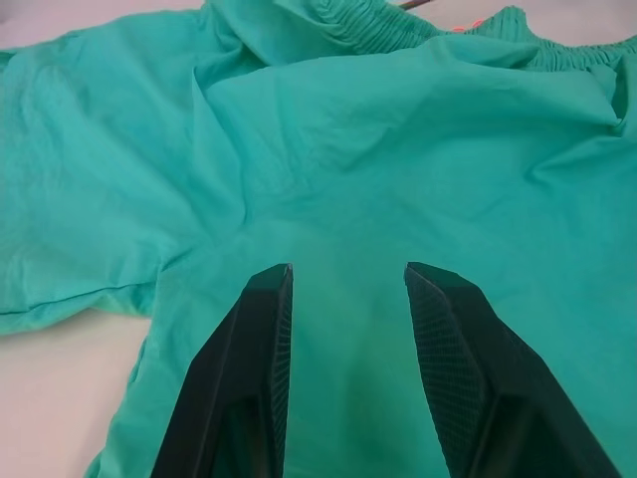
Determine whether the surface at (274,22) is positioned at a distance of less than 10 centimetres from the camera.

no

